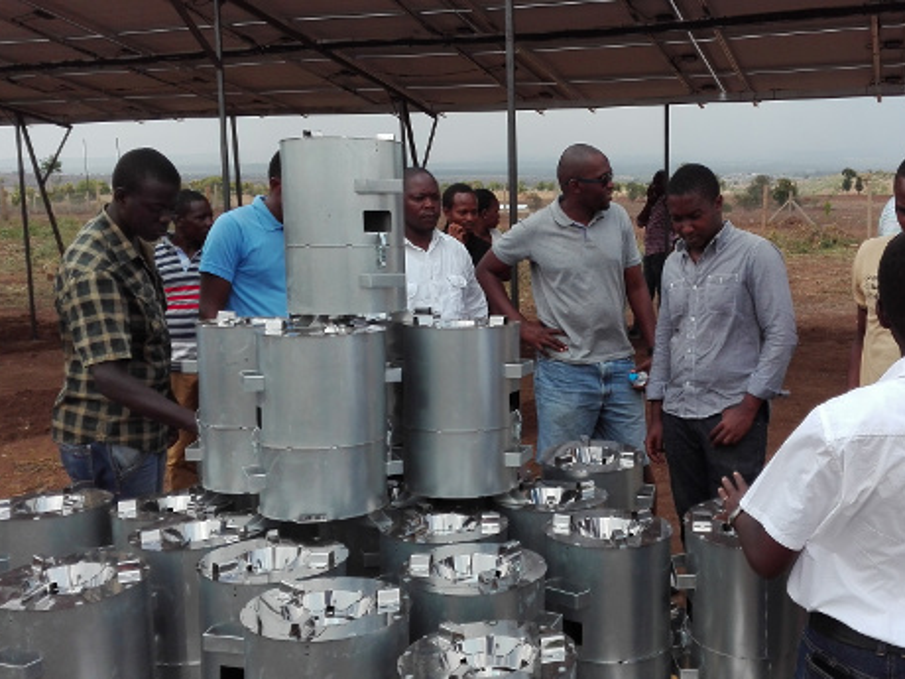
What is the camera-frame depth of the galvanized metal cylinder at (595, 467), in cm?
276.0
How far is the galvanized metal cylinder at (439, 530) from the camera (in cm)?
220.7
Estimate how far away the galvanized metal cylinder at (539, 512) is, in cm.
244.7
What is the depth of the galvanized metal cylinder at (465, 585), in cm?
193.8
